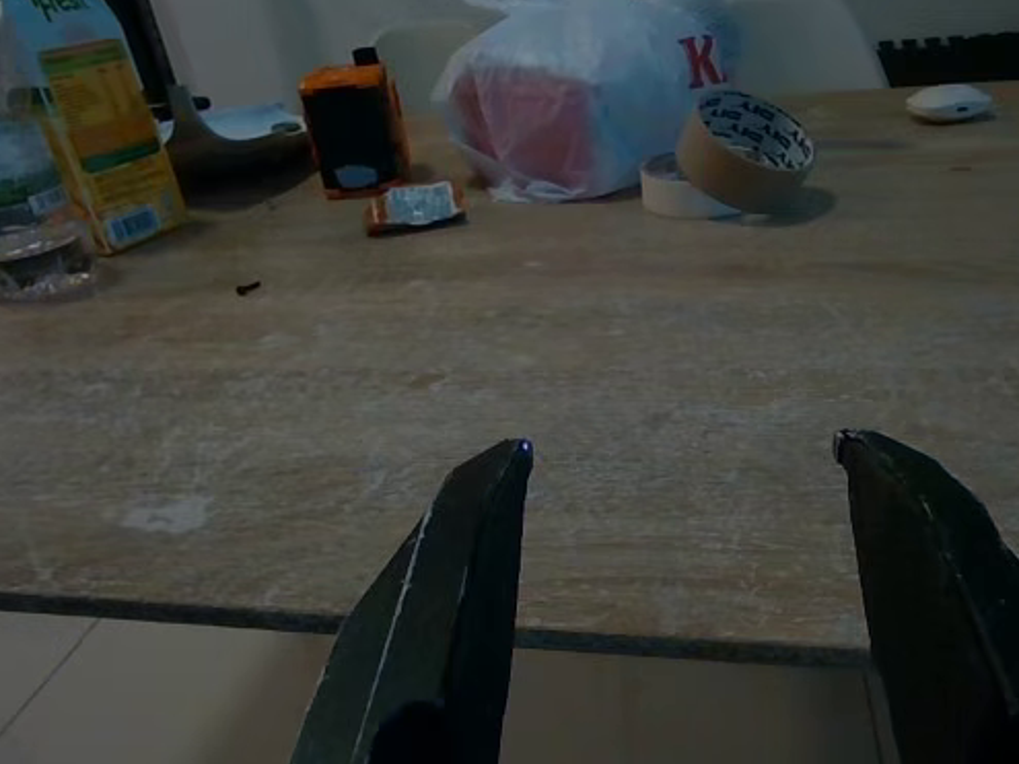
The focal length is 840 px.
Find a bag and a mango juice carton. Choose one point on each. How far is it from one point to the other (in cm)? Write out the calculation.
Bag: at (579, 87), depth ~ 53.0 cm
Mango juice carton: at (99, 124), depth ~ 53.7 cm
Offset across the image ~ 30.7 cm
Depth offset = 53.7 - 53.0 = 0.7 cm
Distance = sqrt(offset across the image**2 + depth offset**2) = sqrt(30.7**2 + 0.7**2) = 30.7 cm
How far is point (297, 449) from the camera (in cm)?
32.0
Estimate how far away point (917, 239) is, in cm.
44.5
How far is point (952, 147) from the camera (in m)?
0.590
